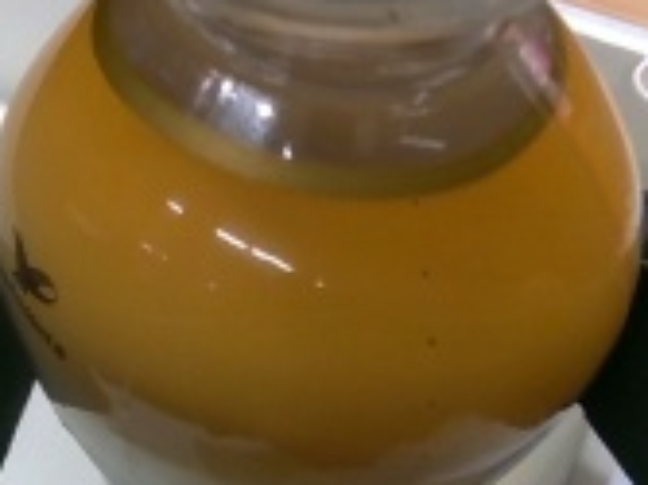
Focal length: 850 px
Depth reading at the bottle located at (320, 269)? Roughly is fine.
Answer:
about 6 cm
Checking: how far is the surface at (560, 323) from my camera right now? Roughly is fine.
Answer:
about 7 cm
